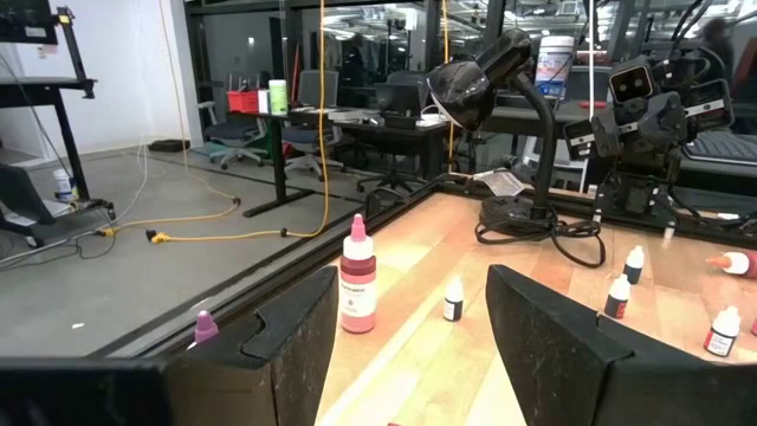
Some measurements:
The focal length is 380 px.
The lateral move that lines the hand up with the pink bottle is 1.3 in to the left.
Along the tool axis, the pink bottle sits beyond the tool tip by 8.7 in.
